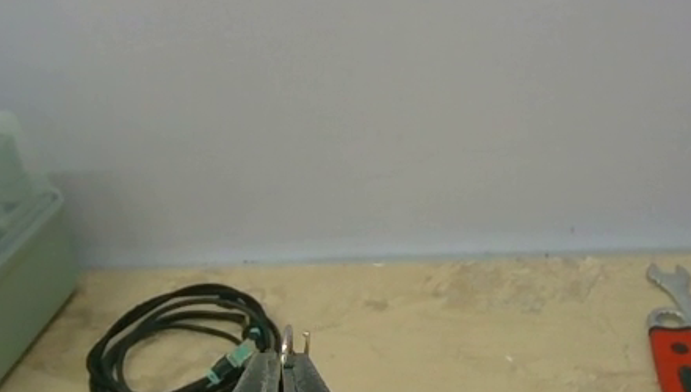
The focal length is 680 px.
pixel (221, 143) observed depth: 70.6 cm.
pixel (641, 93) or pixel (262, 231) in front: Pixel (641, 93).
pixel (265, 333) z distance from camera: 59.0 cm.
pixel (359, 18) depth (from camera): 62.8 cm.
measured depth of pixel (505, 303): 62.1 cm.
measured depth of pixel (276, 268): 72.2 cm.
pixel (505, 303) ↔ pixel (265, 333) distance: 21.7 cm.
